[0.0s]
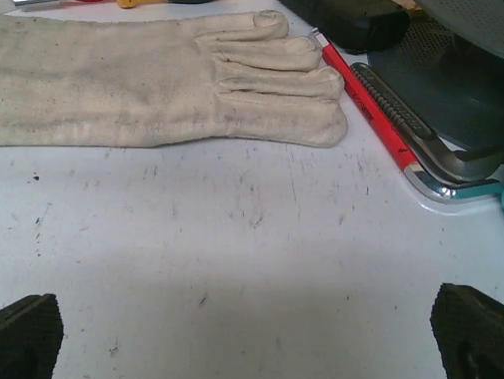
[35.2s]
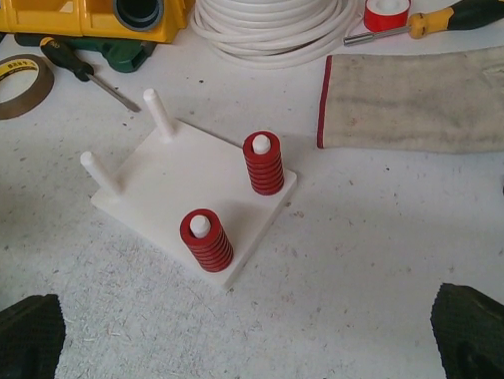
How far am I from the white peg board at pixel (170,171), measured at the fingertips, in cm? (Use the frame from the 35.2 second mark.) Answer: 28.5 centimetres
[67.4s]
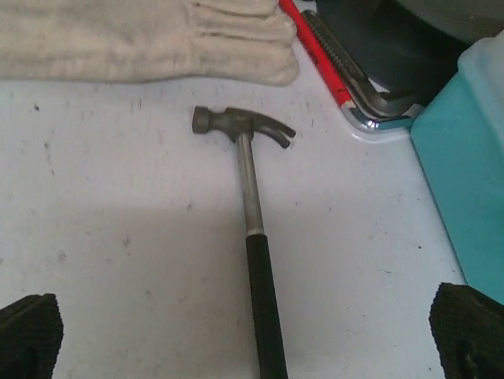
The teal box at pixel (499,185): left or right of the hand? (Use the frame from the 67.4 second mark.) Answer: right
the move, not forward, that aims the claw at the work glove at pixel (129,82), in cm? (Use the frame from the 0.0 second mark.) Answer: 6.6 centimetres left / 1.9 centimetres up
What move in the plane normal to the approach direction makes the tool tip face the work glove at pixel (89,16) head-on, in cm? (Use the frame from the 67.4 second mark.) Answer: 10.0 centimetres left / 5.1 centimetres up
